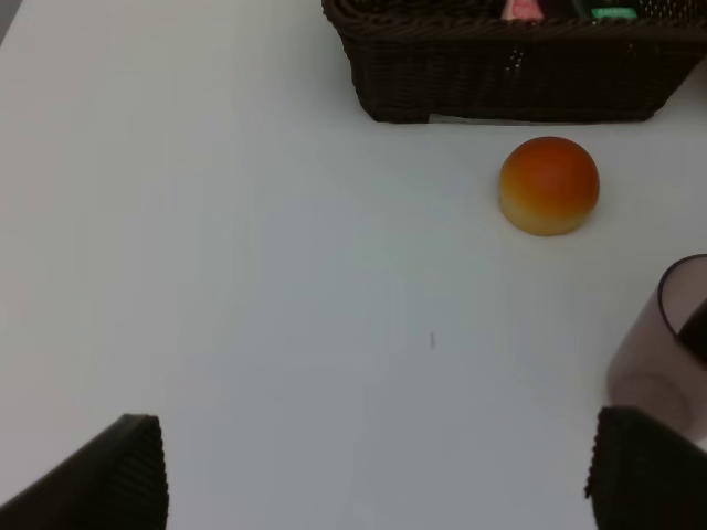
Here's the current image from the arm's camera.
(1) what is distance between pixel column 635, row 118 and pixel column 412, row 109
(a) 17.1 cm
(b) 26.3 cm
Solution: a
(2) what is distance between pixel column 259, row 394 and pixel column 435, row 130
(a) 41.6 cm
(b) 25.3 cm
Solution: b
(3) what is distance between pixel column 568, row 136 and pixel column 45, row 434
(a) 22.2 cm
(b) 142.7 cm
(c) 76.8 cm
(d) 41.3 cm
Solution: d
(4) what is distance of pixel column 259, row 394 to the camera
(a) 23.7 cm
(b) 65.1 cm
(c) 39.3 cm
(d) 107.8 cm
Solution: c
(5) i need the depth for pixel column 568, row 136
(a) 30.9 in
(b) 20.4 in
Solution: b
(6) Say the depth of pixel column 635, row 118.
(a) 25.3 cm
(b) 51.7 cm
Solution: b
